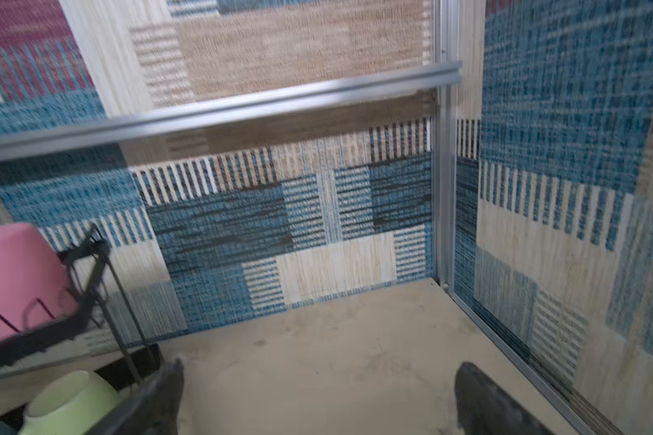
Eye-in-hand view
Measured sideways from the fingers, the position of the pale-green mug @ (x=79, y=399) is 260 mm left.
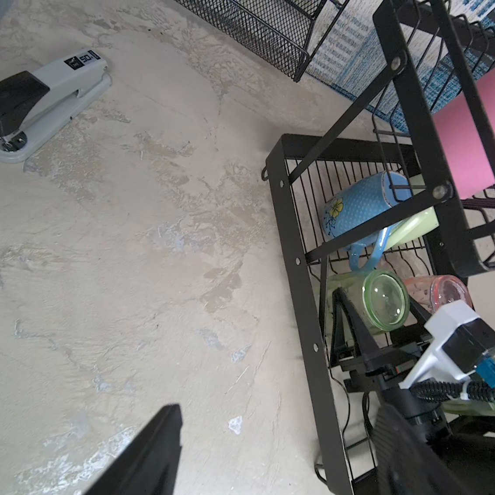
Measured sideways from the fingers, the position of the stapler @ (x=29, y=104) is 240 mm left.
